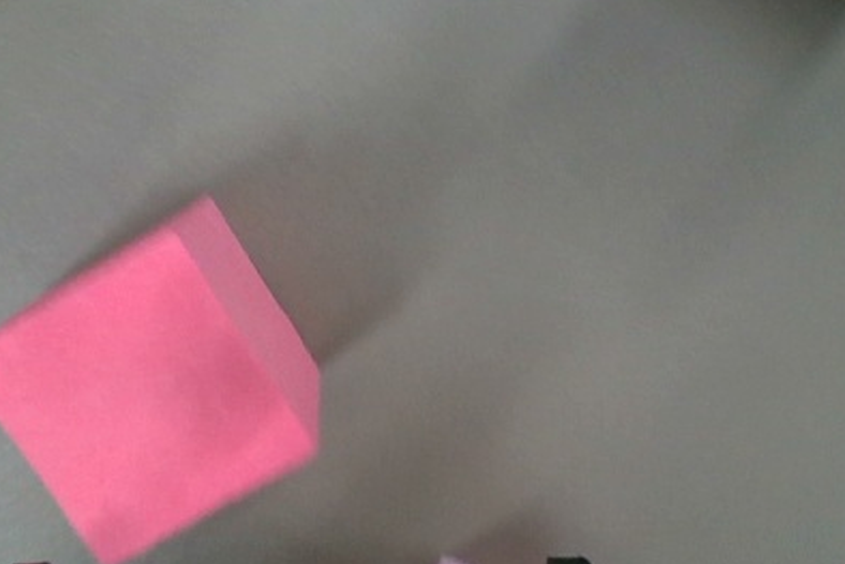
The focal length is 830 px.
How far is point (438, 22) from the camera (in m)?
0.23
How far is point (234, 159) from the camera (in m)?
0.23
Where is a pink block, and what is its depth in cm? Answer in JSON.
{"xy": [153, 387], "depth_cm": 18.7}
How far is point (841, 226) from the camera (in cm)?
24.3
